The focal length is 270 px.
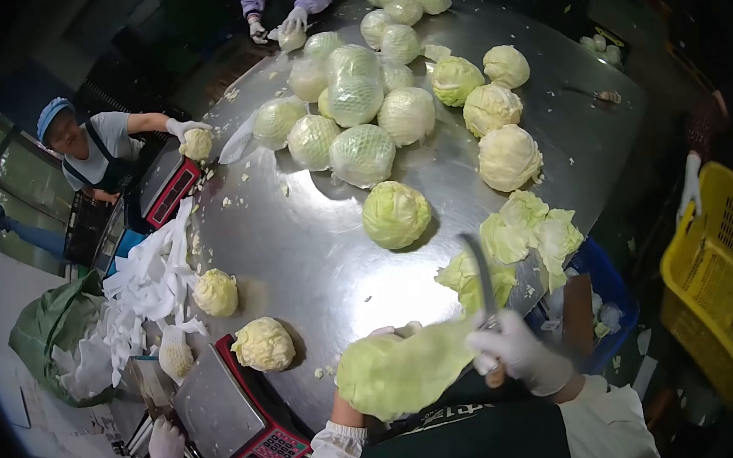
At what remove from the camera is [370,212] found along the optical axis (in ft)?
1.500

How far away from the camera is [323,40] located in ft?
2.304

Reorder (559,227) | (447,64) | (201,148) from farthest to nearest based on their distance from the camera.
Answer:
(201,148) > (447,64) > (559,227)

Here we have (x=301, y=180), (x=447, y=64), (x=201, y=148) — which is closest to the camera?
(x=447, y=64)

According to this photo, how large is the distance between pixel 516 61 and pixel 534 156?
0.948 feet

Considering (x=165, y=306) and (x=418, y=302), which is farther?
(x=165, y=306)

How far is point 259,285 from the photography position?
2.054ft

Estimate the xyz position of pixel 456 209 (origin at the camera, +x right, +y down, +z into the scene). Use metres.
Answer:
(0.181, -0.040, 0.519)

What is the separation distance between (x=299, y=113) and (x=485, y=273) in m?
0.591

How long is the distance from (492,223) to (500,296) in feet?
0.447

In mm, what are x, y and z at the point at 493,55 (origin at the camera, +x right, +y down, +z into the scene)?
(315, -434, 513)

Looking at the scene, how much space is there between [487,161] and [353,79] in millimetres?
323

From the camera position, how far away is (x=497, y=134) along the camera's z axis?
16.81 inches

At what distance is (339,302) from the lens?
21.08 inches

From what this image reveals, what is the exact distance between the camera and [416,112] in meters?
0.508

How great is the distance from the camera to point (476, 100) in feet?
1.544

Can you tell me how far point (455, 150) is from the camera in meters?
0.571

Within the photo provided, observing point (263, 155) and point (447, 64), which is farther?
point (263, 155)

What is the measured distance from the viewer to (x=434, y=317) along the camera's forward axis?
45.5 cm

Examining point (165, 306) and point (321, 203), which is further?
point (165, 306)

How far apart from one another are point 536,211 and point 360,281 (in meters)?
0.382

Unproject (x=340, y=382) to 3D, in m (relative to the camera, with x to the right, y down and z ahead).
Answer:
(-0.037, 0.212, 0.327)

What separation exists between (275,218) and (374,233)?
0.322 m
